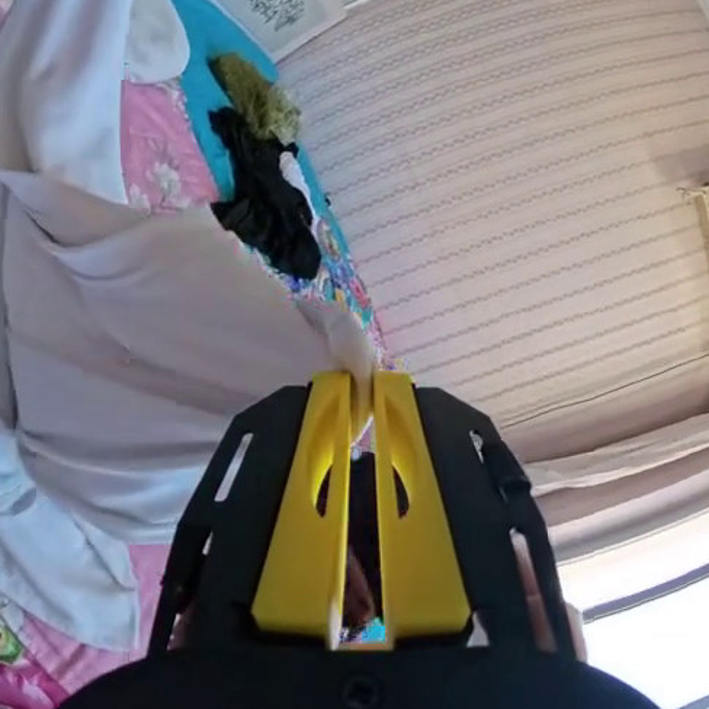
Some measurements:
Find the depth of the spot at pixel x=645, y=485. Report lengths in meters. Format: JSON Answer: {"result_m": 1.99}
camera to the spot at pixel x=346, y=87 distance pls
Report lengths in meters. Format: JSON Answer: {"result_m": 2.26}
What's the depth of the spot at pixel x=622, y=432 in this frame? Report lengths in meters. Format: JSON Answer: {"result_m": 2.45}
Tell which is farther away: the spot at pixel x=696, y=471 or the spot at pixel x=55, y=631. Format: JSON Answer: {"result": "spot at pixel x=696, y=471"}
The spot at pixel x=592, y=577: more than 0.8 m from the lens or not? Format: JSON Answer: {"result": true}
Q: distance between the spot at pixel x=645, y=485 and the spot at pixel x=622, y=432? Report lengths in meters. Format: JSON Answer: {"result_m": 0.54}
